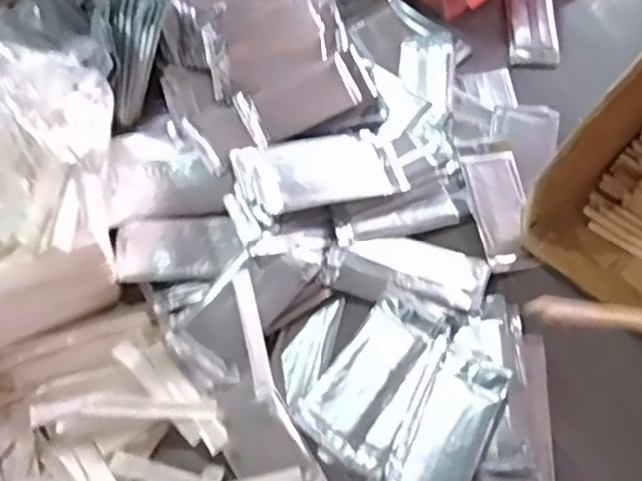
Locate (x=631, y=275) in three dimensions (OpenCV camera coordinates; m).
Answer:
(0.240, 0.027, 0.497)

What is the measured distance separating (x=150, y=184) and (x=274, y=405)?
201 millimetres

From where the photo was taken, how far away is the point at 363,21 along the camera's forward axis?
2.089 feet

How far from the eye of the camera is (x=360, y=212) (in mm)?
550

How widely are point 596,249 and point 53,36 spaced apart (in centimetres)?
52.0

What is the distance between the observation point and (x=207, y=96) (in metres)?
0.577

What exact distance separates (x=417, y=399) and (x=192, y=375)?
16.1 cm

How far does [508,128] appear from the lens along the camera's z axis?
576mm

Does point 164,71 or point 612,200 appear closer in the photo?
point 612,200

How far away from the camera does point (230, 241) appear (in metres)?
0.537

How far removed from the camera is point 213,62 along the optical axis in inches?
22.20

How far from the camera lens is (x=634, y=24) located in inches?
26.76

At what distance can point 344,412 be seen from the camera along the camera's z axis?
48.8cm

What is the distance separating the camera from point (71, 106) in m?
0.478

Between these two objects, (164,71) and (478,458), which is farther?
(164,71)

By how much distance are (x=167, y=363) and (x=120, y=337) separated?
0.040m

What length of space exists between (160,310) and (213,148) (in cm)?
13.9

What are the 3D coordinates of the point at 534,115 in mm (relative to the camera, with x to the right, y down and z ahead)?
(192, -113, 576)

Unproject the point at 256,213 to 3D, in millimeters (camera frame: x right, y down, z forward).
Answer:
(-48, -23, 531)

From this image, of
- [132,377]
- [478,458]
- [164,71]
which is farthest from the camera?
[164,71]

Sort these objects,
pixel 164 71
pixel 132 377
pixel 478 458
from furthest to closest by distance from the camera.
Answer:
pixel 164 71
pixel 132 377
pixel 478 458

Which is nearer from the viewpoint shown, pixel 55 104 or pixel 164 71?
pixel 55 104

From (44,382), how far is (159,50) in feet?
0.924
